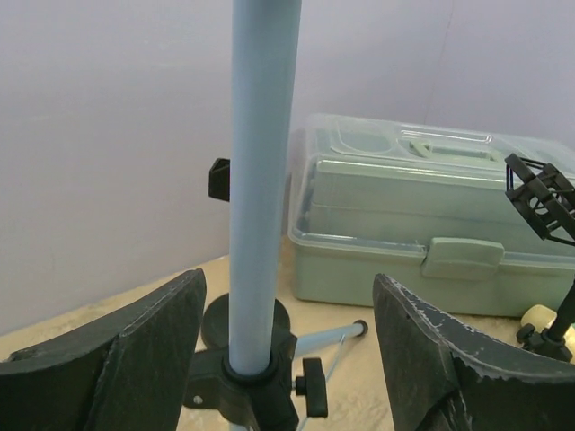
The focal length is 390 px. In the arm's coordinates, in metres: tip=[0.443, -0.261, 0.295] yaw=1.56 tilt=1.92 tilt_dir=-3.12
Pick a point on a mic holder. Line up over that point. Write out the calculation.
Mic holder: pixel (547, 201)
Spot straight below the gripper: (288, 281)
Gap right in the picture ≈ 0.195 m
Gap up in the picture ≈ 0.149 m
Picture right, in the arm's axes = (cos(yaw), sin(yaw)) = (cos(1.56), sin(1.56)) = (0.011, 1.000)
Picture up, in the arm's axes = (-sin(yaw), cos(yaw)) = (-1.000, 0.011)
Move = gap right × picture right + gap up × picture up = 0.195 × (0.011, 1.000) + 0.149 × (-1.000, 0.011) = (-0.147, 0.197) m
Target = tip + move = (0.443, -0.261) + (-0.147, 0.197) = (0.296, -0.064) m
Distance to move = √((-0.147)² + 0.197²) = 0.246 m
Lined up before the move (within 0.02 m)? 0.246 ≥ 0.02, so no
